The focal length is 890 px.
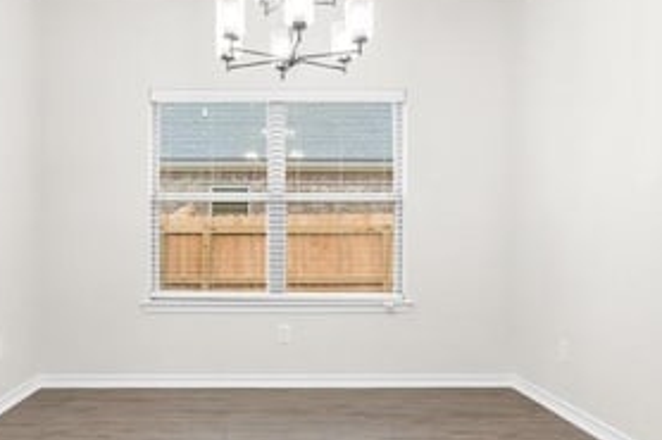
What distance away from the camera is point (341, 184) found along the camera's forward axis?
6.04 m

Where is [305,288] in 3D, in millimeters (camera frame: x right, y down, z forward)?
(-177, 472, 6004)

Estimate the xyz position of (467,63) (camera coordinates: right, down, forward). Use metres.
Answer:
(0.90, -1.04, 5.98)

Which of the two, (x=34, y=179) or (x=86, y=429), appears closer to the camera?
(x=86, y=429)

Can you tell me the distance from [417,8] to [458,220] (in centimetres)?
143

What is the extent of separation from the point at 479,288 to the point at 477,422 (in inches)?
52.8

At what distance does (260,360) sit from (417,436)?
1682 mm

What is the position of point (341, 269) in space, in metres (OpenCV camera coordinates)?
(0.06, 0.34, 6.03)

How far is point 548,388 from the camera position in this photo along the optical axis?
5.22m

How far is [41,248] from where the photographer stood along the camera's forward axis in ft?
18.6

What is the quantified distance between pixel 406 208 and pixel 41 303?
2.48 metres

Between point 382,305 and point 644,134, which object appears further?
point 382,305

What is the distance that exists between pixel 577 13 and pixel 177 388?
3297 millimetres

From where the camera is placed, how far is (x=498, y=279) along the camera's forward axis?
5.94 meters

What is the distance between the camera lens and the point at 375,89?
593 centimetres

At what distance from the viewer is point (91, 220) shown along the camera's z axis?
5.74 m

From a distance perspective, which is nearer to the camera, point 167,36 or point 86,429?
point 86,429

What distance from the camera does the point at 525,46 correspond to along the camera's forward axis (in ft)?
19.0

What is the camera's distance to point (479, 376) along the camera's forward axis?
5887 mm

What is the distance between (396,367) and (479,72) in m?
2.03

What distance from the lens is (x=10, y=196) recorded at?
5.01 meters
